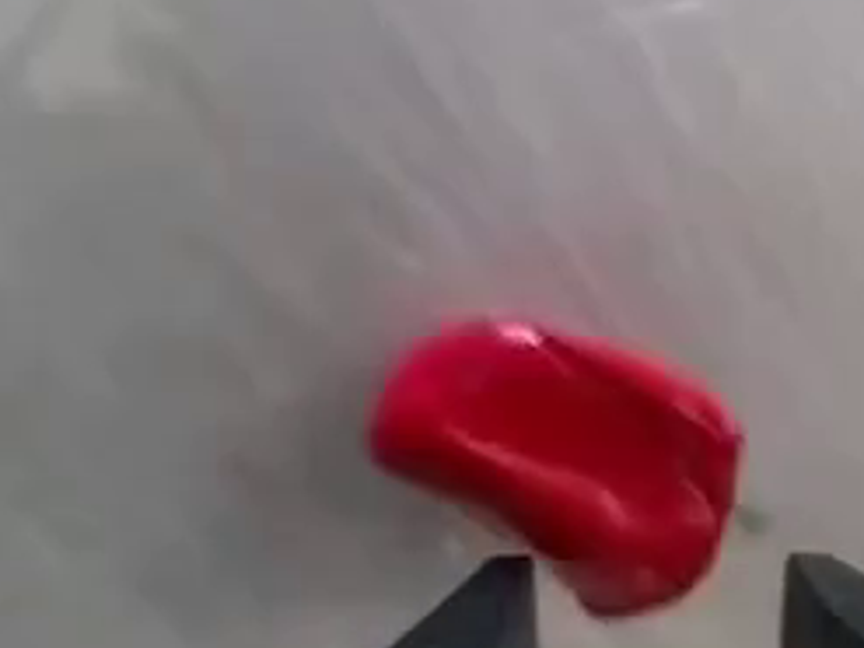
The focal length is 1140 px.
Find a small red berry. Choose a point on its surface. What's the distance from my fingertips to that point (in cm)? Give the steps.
Where the fingertips would meet: pixel (685, 600), depth ≈ 10.9 cm
Small red berry: pixel (561, 460), depth ≈ 11.0 cm
Forward = object depth − fingertip depth = 11.0 − 10.9 = 0.1 cm
Right of the fingertips ≈ -1.2 cm
Down from the fingertips ≈ -1.3 cm
Distance = √(forward² + right² + down²) = √(0.1² + (-1.2)² + (-1.3)²) = 1.8 cm
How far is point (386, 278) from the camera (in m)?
0.121
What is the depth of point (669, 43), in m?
0.124
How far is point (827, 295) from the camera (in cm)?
13.5
